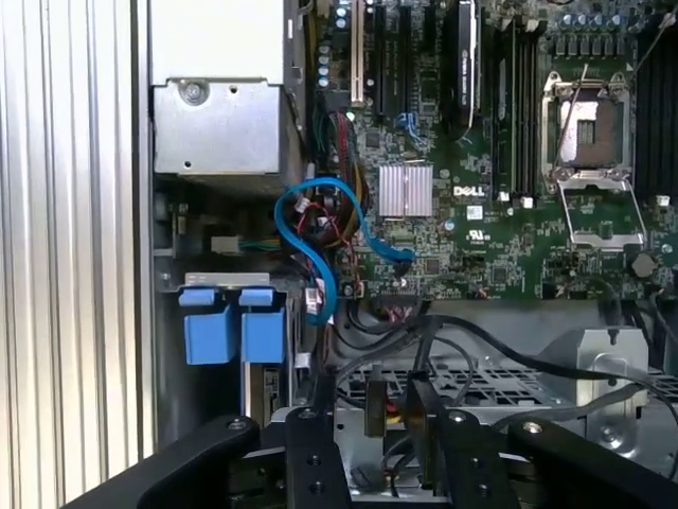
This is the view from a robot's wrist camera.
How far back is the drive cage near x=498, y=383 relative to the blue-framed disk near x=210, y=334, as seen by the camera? About 11.0 centimeters
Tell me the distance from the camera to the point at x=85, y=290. About 36.9 centimeters
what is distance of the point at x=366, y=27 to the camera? About 34.2 centimeters
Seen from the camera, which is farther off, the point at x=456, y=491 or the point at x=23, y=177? The point at x=23, y=177
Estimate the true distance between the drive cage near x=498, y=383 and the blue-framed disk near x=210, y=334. About 23.0 centimeters
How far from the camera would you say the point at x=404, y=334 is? About 36.5 centimeters
